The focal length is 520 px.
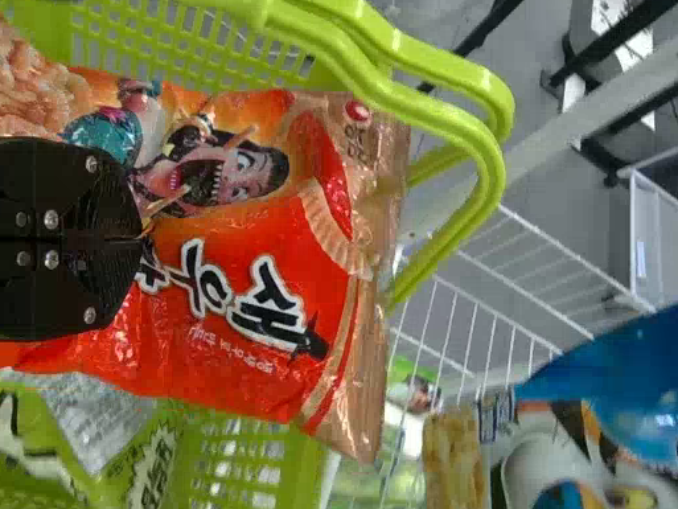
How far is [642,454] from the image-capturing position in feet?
1.000

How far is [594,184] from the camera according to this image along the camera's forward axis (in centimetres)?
191.5

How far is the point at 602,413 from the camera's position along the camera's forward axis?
330mm

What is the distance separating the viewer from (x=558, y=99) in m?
2.032

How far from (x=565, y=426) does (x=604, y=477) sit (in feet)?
0.121

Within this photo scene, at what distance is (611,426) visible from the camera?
0.322 metres

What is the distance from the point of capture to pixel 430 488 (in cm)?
40.0

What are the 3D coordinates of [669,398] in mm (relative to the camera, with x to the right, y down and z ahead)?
(187, 82, 305)

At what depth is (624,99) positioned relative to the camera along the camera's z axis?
292 millimetres

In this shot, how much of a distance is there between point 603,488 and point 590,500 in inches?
0.40

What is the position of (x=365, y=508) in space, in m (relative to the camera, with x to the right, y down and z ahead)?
(0.029, 0.288, 0.599)

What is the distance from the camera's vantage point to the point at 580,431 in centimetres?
33.2

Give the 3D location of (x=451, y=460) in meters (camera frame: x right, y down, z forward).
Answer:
(0.081, 0.150, 0.387)

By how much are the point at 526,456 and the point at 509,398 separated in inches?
2.11

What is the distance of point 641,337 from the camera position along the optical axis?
1.118ft
